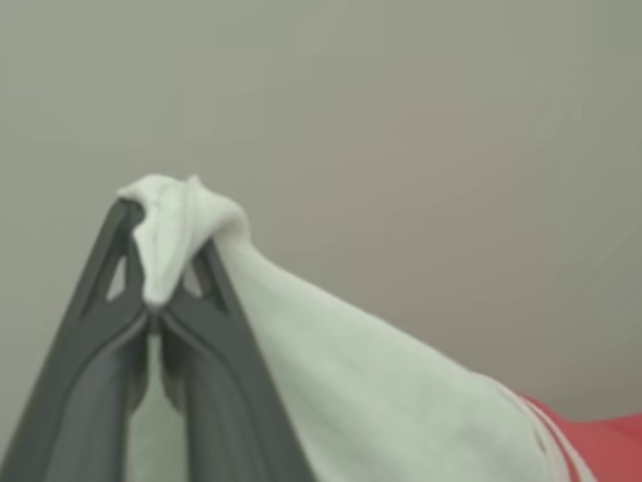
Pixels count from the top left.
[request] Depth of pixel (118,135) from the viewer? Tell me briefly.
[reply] The distance from the camera to pixel (118,135) is 26.1 centimeters.
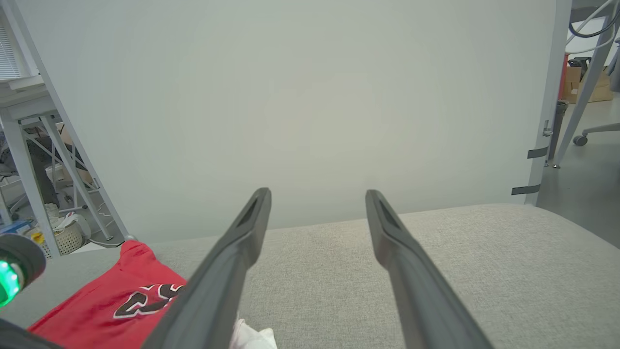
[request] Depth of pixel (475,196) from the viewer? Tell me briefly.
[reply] The distance from the camera to pixel (475,196) is 56.7 centimeters.
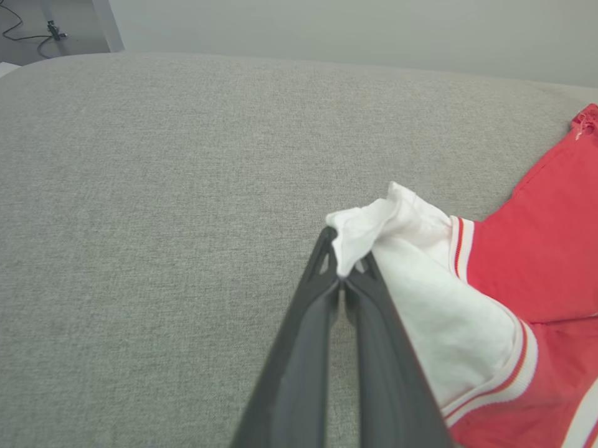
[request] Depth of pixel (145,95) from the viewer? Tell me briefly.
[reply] The distance from the camera to pixel (145,95) is 27.7 centimeters.
